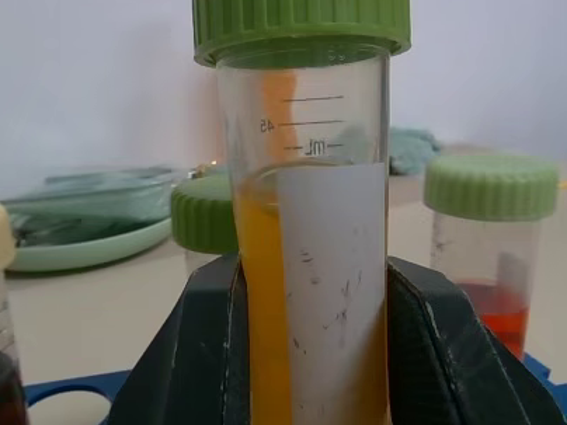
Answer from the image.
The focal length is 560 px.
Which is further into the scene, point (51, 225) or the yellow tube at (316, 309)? Point (51, 225)
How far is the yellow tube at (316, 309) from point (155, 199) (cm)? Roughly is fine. 36 centimeters
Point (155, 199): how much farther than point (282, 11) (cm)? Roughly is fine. 35 centimeters
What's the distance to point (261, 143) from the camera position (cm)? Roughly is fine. 8 centimeters
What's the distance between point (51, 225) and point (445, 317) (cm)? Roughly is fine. 39 centimeters
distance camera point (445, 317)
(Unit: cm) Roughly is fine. 7 centimeters
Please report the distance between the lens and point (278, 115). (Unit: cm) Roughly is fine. 8 centimeters
